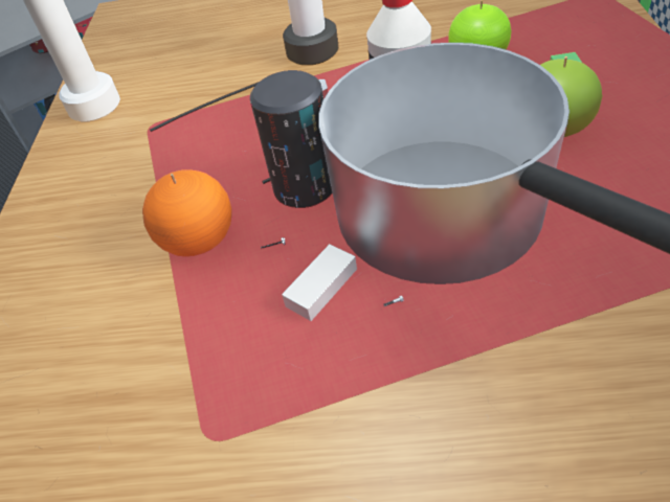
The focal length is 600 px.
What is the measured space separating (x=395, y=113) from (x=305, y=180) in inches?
4.76

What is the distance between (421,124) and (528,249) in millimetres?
180

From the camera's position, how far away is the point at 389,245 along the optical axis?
0.505 metres

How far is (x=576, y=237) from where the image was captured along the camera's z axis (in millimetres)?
543

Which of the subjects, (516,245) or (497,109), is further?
(497,109)

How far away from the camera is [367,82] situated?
22.65 inches

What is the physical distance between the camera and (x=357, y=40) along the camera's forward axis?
0.818m

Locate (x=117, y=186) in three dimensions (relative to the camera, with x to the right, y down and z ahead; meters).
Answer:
(-0.245, -0.073, 0.669)

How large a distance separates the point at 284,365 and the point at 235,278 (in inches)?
4.29

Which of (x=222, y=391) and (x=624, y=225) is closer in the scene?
(x=624, y=225)

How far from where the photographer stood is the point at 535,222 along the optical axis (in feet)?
1.688

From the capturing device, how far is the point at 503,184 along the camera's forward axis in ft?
1.461

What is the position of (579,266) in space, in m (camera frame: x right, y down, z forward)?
(0.206, 0.013, 0.522)

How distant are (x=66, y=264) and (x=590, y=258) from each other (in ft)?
1.619

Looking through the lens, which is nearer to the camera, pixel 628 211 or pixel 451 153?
pixel 628 211

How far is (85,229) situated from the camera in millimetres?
627

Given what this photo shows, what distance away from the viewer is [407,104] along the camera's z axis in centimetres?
61.2
